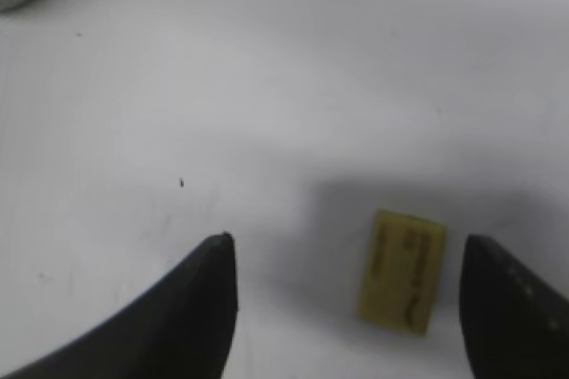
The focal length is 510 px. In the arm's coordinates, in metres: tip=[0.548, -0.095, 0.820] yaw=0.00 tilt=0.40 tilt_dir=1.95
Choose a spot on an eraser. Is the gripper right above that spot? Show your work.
Eraser: at (403, 271)
Going straight down, the gripper lands at: (363, 249)
Error right in the image ≈ 0.012 m
Error up in the image ≈ -0.006 m
Image right, in the arm's axes = (cos(yaw), sin(yaw)) = (cos(0.00), sin(0.00)) = (1.000, 0.000)
Image up, in the arm's axes = (-sin(yaw), cos(yaw)) = (0.000, 1.000)
Move = error right · image right + error up · image up = 0.012 · (1.000, 0.000) + (-0.006) · (0.000, 1.000) = (0.012, -0.006) m
New position = tip + move = (0.548, -0.095) + (0.012, -0.006) = (0.560, -0.101) m
Distance to move = √(0.012² + (-0.006)²) = 0.013 m
Lined up (within 0.02 m)? 0.013 < 0.02, so yes
